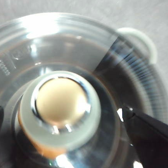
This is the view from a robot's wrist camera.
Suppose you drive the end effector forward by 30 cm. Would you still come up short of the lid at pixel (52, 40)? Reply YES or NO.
NO
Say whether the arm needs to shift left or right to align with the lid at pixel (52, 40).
left
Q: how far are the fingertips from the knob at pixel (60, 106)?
~0.5 cm
